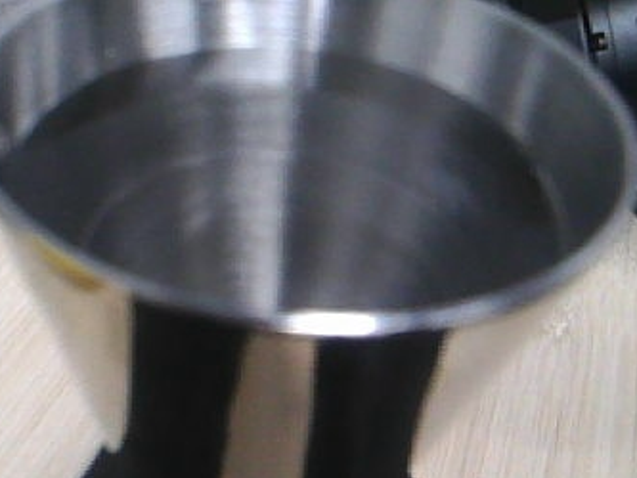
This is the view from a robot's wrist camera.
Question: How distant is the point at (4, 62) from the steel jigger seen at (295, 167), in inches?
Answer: The distance is about 1.4 in.

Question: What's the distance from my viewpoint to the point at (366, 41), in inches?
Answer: It's roughly 3.8 in from the lens.

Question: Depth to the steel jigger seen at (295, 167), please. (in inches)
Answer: 4.0 in.

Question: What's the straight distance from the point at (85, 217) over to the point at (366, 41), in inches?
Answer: Estimated: 1.3 in.

